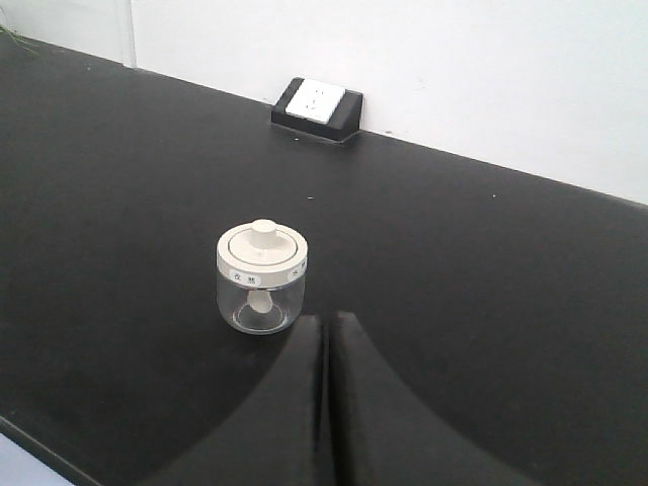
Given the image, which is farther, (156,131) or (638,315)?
(156,131)

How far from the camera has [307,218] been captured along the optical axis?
0.647 metres

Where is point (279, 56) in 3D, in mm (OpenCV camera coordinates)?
(-79, -325, 965)

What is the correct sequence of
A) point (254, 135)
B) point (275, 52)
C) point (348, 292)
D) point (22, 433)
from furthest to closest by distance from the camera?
1. point (275, 52)
2. point (254, 135)
3. point (348, 292)
4. point (22, 433)

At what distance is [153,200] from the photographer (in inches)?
25.47

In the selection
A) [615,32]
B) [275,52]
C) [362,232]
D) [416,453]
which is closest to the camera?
[416,453]

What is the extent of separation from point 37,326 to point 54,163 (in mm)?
342

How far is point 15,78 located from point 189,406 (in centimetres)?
89.6

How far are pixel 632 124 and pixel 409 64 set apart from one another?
349 millimetres

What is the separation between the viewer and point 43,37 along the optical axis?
1.251 meters

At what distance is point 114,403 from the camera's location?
1.254 feet

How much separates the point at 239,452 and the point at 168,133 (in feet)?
2.737

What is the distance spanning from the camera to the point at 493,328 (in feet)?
1.634

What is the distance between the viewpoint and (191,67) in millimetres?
1078

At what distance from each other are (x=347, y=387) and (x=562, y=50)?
78.6 cm

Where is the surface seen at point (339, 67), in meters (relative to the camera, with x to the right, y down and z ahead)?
(0.034, -0.289, 0.916)

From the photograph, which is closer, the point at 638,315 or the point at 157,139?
the point at 638,315

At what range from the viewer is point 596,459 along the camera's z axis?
38.1 cm

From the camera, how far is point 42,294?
18.78 inches

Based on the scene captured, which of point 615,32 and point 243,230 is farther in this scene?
point 615,32

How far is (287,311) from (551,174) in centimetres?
57.5

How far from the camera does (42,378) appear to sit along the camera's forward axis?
1.296 feet

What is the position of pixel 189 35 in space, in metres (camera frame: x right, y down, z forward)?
(-0.271, -0.393, 1.045)
